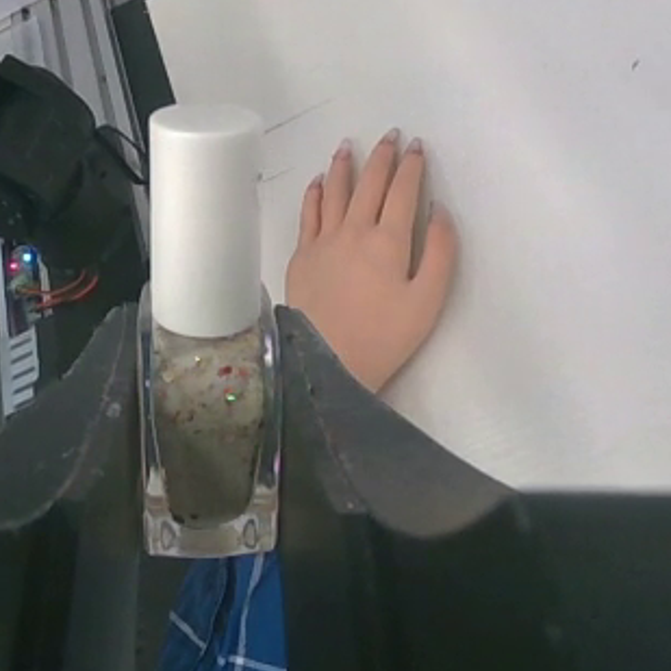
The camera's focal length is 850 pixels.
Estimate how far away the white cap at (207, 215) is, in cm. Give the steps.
True span ≈ 3.3 cm
Edges: (207, 105), (207, 337)
Span in pixels = 337 - 105 = 232 px
Distance from the camera = focal length × true span / span in pixels = 850 × 3.3 / 232 = 12.1 cm
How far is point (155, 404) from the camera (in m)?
0.12
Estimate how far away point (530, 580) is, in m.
0.03
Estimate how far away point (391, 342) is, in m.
0.43
